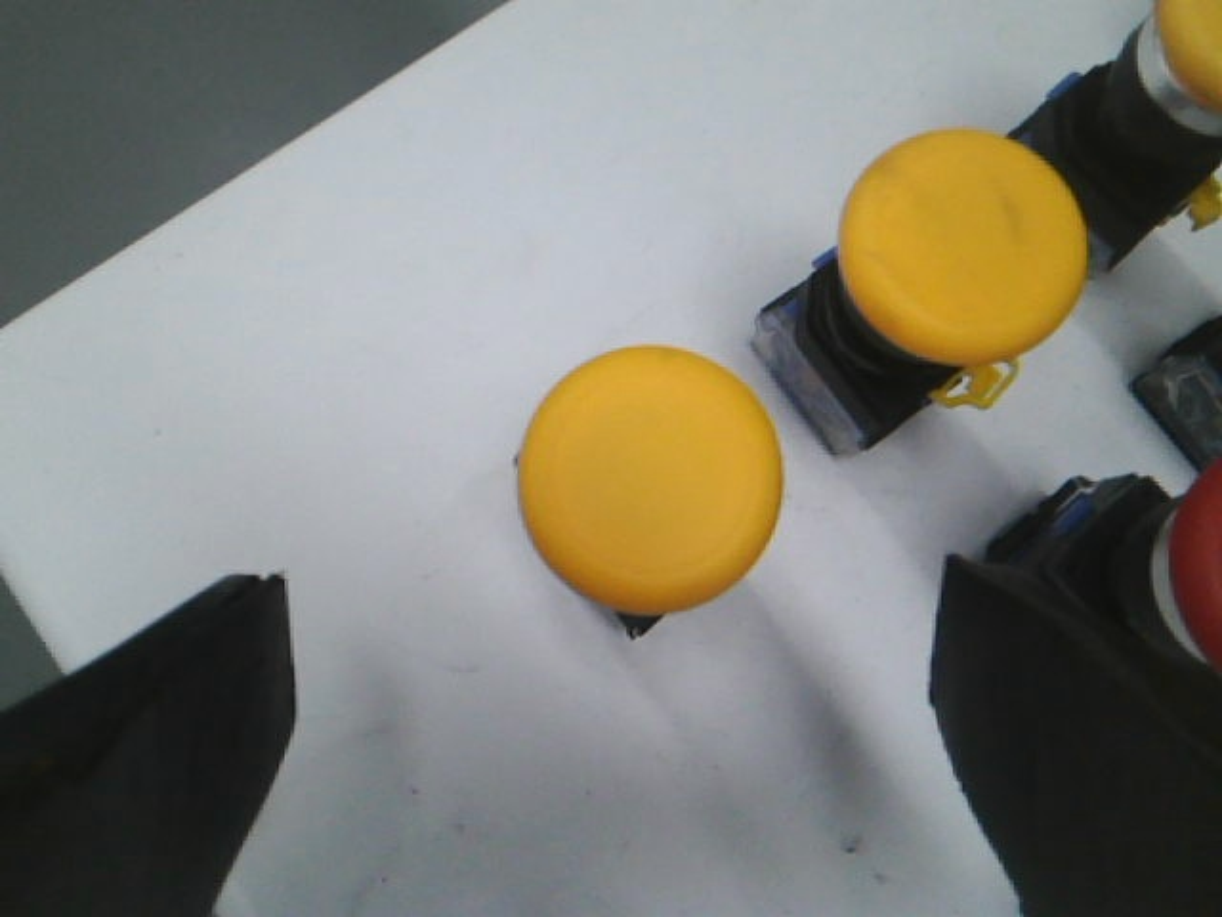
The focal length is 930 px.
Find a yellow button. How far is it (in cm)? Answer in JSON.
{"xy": [652, 480], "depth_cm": 13.0}
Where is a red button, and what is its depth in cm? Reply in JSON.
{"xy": [1196, 585], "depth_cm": 13.1}
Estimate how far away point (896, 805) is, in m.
0.192
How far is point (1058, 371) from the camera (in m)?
0.216
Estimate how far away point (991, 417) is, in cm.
21.3
